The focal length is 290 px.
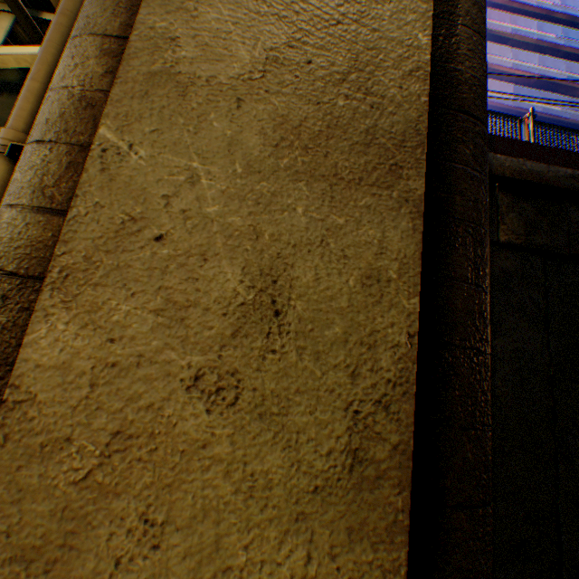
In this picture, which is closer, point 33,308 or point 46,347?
point 46,347

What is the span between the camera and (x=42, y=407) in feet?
3.38

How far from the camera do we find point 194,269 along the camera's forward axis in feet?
3.90

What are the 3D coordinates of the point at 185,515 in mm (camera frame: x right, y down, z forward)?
(-359, 782, 1003)

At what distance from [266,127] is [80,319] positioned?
1.15 meters

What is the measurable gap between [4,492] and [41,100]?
8.14ft

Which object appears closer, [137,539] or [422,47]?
[137,539]

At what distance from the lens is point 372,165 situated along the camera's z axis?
1.38 metres

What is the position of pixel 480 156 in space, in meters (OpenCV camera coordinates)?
(1.32, -0.92, 2.00)

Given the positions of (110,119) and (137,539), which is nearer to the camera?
(137,539)

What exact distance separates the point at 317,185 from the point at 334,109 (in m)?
0.43

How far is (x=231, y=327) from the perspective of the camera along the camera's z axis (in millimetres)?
1154

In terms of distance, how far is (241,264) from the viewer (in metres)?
1.21

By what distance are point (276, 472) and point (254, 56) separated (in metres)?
1.88

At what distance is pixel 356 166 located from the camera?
1.37 meters

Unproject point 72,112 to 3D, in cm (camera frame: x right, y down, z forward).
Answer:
(-128, -105, 171)

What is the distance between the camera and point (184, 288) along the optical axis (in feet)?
3.84

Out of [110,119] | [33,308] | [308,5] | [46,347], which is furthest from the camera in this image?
[308,5]

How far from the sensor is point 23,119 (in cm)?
202

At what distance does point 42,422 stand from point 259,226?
1071mm

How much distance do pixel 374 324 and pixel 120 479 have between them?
3.59 ft

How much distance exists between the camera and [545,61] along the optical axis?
2009cm

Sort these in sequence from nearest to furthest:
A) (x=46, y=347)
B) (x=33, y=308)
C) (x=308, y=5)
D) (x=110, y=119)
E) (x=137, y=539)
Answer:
(x=137, y=539)
(x=46, y=347)
(x=110, y=119)
(x=33, y=308)
(x=308, y=5)
